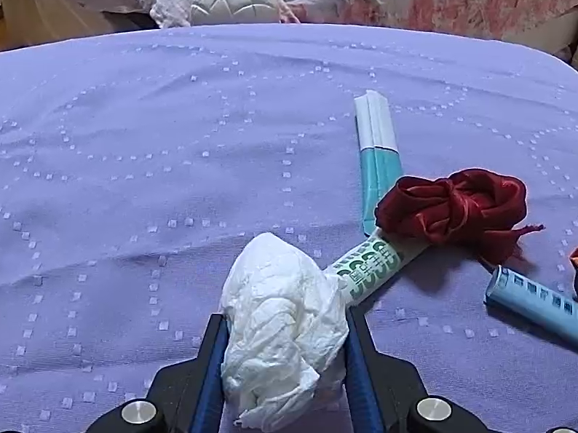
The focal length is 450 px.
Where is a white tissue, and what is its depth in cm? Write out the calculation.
Location: (284, 306)
Edge pixels: (229, 332), (347, 331)
Span in pixels = sqrt((347 - 229)**2 + (332 - 331)**2) = 118 px
Real span ~ 2.8 cm
Distance = focal length * real span / span in pixels = 450 * 2.8 / 118 = 10.7 cm
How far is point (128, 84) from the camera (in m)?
0.26
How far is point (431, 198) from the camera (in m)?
0.16
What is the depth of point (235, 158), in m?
0.21
